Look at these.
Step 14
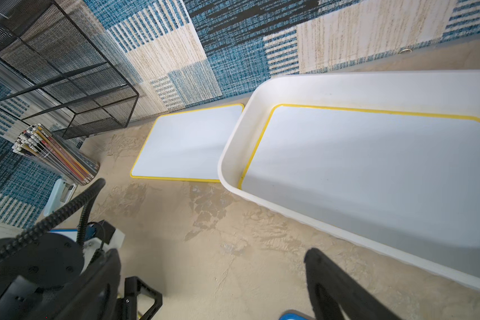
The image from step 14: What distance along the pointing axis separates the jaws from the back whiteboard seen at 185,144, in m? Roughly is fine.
about 0.40 metres
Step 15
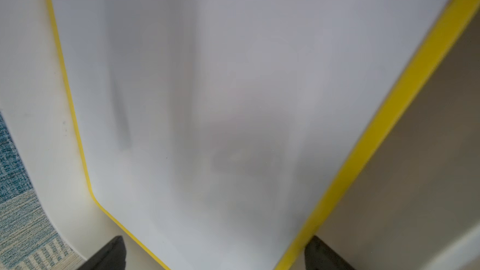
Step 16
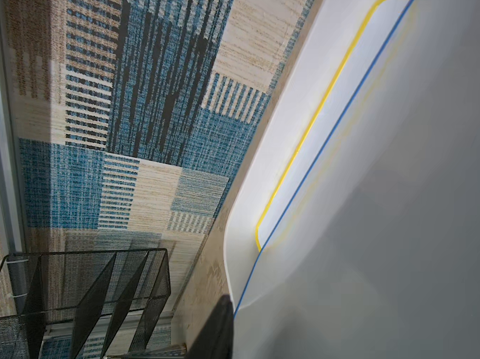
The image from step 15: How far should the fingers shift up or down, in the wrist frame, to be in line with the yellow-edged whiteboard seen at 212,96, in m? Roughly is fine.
up by 0.07 metres
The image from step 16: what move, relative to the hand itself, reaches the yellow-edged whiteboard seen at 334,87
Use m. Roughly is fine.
right by 0.07 metres; up by 0.05 metres; forward by 0.21 metres
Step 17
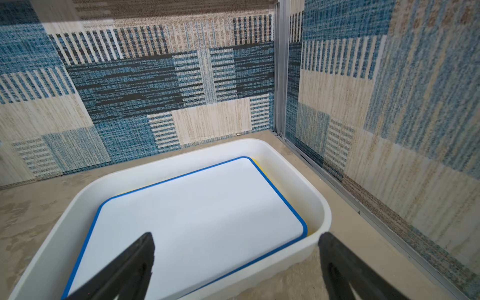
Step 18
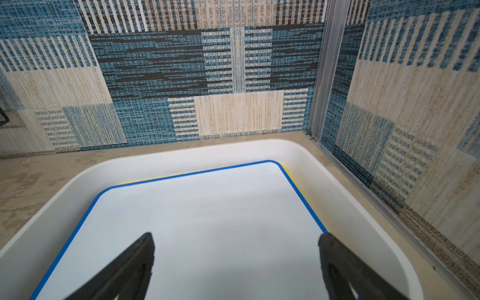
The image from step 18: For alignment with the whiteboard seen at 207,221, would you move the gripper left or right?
left
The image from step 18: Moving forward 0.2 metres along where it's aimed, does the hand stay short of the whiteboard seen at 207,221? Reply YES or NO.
NO
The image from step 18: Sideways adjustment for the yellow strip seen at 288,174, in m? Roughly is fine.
right by 0.09 metres
